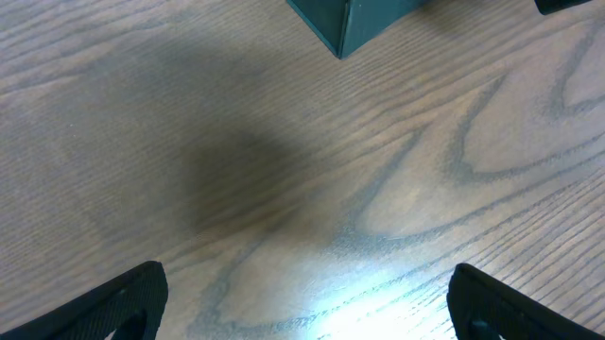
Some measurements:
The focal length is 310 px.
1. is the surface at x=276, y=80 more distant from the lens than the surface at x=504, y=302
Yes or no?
Yes.
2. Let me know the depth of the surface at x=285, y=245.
About 8.4 inches.
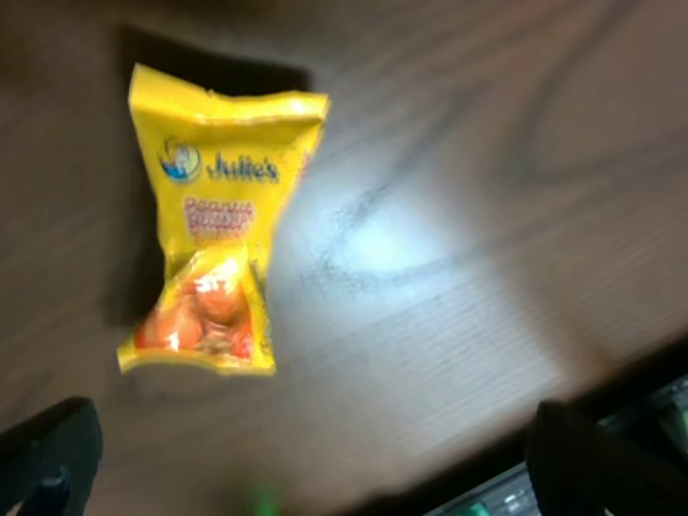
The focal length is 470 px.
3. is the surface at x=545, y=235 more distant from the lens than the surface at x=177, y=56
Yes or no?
Yes.
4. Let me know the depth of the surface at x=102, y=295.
About 7.4 inches.
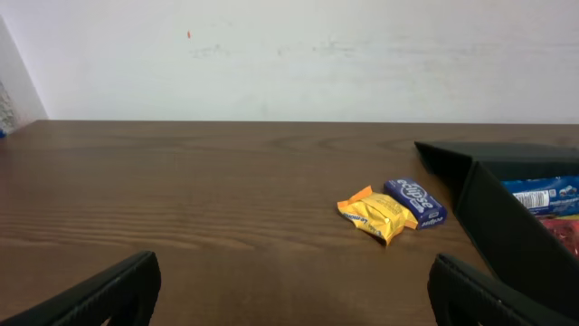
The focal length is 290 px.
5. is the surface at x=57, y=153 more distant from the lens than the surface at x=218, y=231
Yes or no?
Yes.
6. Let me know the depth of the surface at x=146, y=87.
About 23.2 inches.
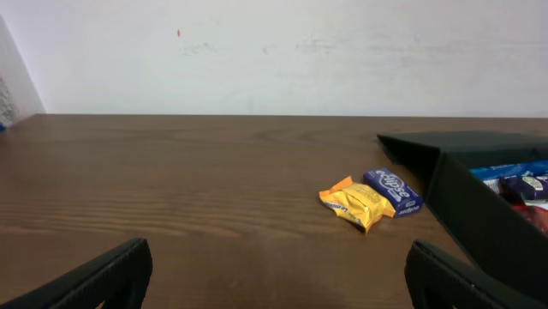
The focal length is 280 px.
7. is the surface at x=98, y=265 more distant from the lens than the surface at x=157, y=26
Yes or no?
No.
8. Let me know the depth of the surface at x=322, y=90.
About 23.8 inches.
